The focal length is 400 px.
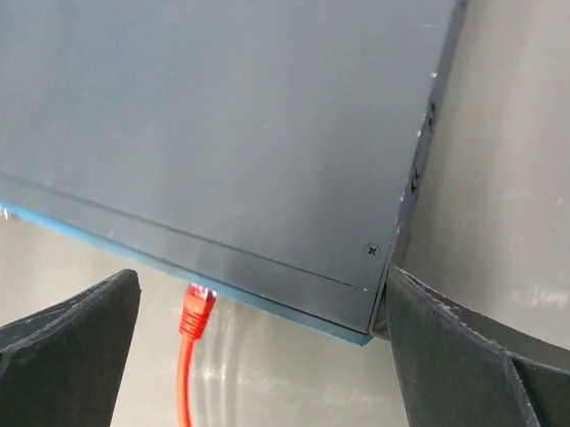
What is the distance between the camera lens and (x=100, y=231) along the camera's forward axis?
0.209 m

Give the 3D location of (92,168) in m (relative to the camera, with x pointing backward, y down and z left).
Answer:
(-0.218, -0.025, 0.106)

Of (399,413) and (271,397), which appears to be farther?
(271,397)

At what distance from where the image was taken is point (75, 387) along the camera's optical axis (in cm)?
9.5

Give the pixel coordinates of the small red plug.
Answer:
[194,311]

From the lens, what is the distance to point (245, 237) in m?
0.182

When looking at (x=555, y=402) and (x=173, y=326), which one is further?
(x=173, y=326)

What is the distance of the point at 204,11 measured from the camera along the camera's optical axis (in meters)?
0.205

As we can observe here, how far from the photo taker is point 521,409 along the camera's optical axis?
0.223 ft

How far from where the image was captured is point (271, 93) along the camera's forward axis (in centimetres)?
18.7

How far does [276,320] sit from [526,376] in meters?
0.149

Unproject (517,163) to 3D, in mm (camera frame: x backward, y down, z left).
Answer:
(-173, -21, -98)

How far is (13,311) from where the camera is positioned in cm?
28.8

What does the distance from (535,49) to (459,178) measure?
0.202ft

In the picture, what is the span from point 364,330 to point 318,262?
0.106 feet

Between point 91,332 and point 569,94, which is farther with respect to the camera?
point 569,94

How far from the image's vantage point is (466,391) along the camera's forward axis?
0.086m

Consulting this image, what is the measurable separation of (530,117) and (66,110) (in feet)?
0.791
